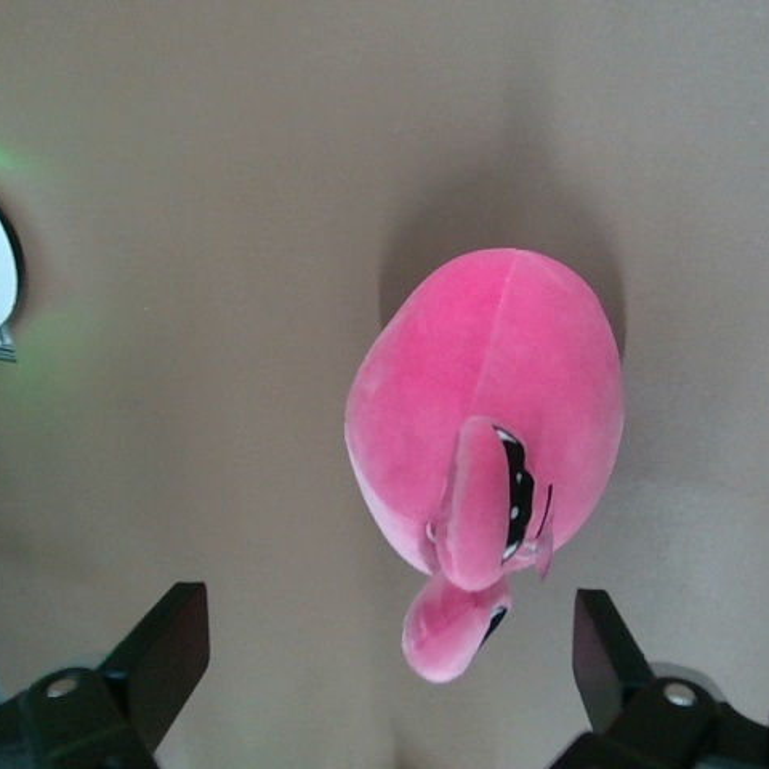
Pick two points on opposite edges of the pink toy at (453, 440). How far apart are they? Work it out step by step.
Actual size: about 13.9 cm
Edges: (359, 369), (574, 532)
Size in pixels = sqrt((574 - 359)^2 + (532 - 369)^2) = 270 px
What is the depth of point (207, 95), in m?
0.403
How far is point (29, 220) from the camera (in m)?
0.501
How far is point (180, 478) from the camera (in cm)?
55.0
